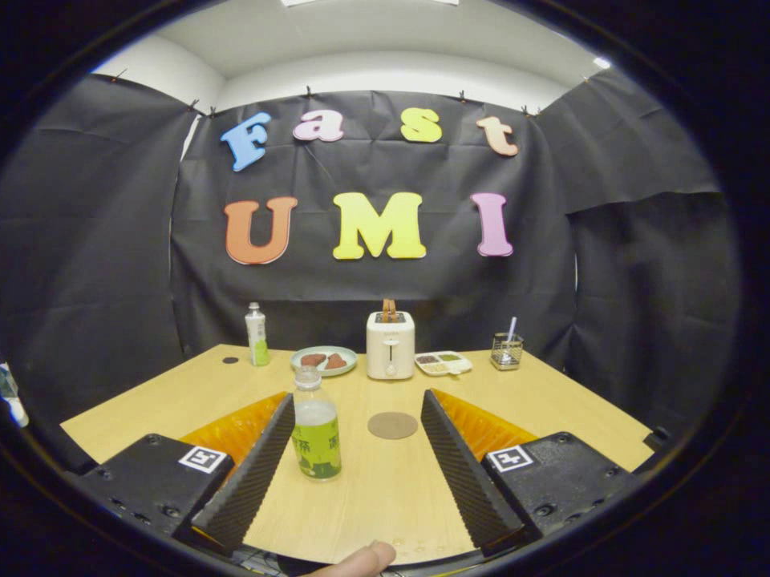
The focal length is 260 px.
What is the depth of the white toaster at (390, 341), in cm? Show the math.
Physical span ≈ 11.8 cm
Edges: (366, 342), (413, 341)
Span in pixels = √((413 - 366)² + (342 - 341)²) = 47 px
Depth = focal length × physical span / span in pixels = 260 × 11.8 / 47 = 65.3 cm
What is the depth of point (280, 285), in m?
0.942
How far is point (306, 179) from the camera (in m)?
0.939
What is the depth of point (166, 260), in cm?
84.5
